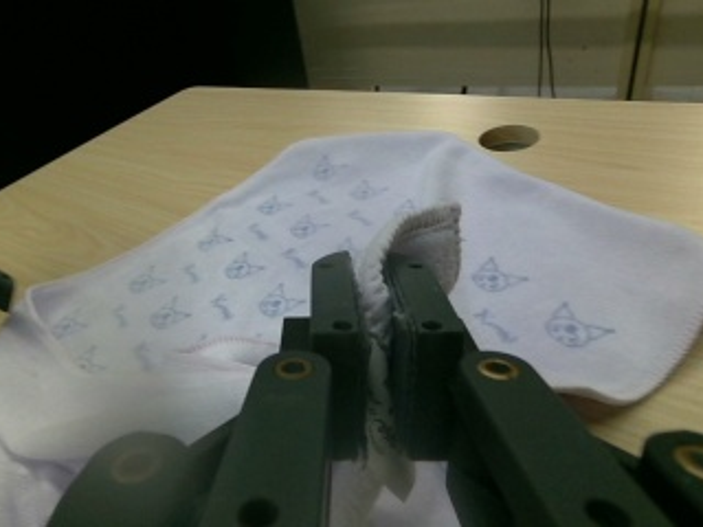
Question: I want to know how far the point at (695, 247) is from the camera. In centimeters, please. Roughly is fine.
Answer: I'd estimate 27 cm.

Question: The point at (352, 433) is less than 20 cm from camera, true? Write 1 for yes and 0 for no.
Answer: 1

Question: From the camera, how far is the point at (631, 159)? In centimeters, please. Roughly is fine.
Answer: 36 cm, roughly.

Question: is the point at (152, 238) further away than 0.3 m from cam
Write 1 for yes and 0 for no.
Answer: 1

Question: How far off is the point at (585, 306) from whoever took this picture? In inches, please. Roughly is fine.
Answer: It's about 10 in away.

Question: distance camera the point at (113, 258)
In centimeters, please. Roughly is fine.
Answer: Approximately 39 cm.

